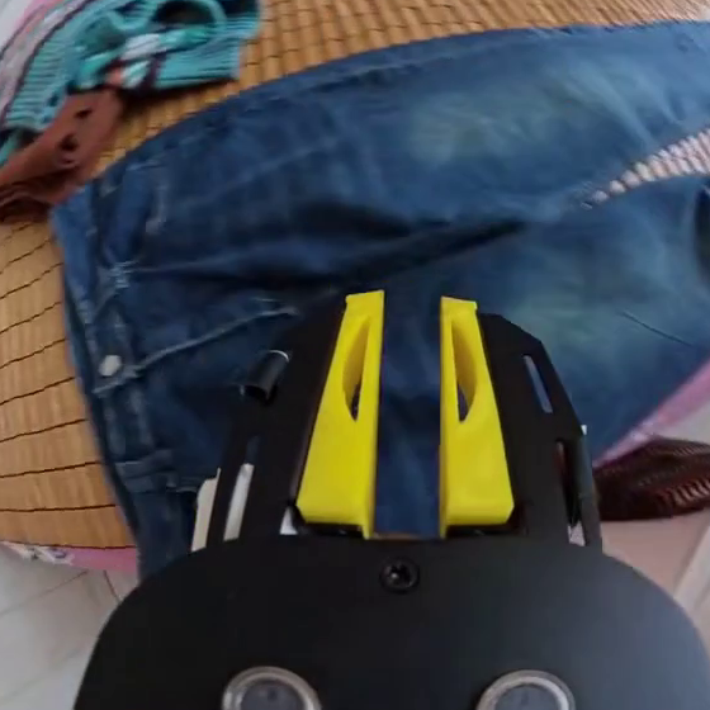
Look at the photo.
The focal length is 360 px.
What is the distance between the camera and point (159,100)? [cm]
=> 31.5 cm
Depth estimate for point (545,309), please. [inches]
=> 9.0 in
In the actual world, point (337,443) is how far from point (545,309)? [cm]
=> 20.9 cm
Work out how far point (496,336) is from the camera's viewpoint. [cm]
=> 9.8 cm
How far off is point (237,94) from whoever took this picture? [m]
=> 0.298 m
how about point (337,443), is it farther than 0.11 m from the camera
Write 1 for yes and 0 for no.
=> 0
